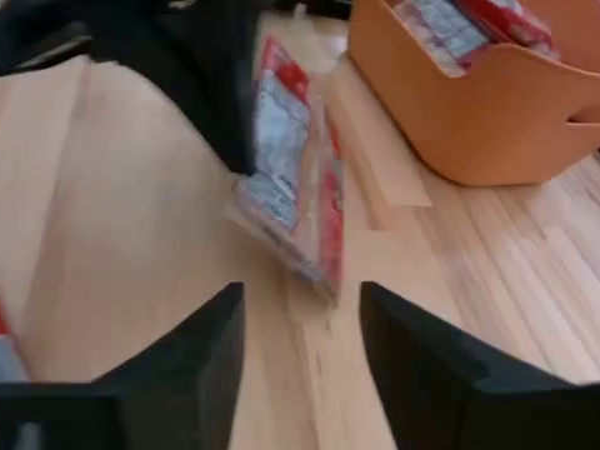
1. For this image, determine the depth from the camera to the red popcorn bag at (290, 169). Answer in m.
Seen from the camera, the red popcorn bag at (290, 169) lies at a depth of 0.210 metres.
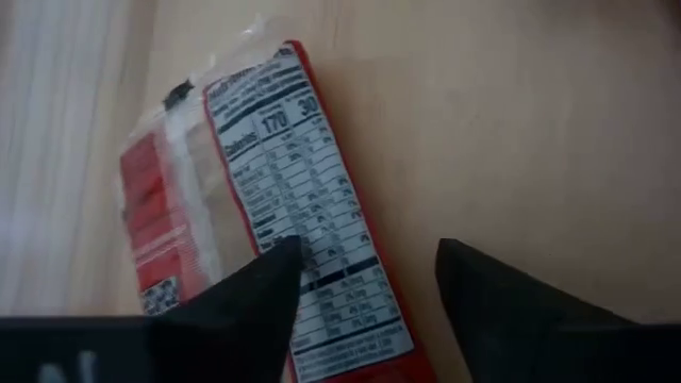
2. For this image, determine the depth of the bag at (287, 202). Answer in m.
Seen from the camera, the bag at (287, 202) lies at a depth of 0.112 metres.
